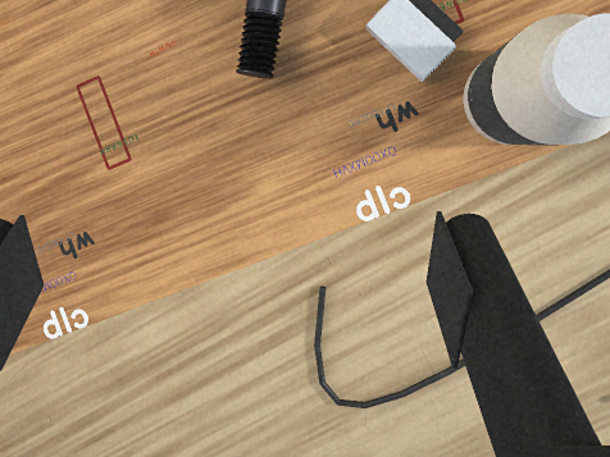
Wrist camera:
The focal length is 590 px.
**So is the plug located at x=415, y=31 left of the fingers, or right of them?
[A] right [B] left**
A

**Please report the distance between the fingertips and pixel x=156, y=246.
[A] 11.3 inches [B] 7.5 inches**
B

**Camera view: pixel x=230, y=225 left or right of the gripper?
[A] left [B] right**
A

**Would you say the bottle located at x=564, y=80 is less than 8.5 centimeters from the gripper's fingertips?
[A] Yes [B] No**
B

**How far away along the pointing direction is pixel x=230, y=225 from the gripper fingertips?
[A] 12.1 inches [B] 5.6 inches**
B

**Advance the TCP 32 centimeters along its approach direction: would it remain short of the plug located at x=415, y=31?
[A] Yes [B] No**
B

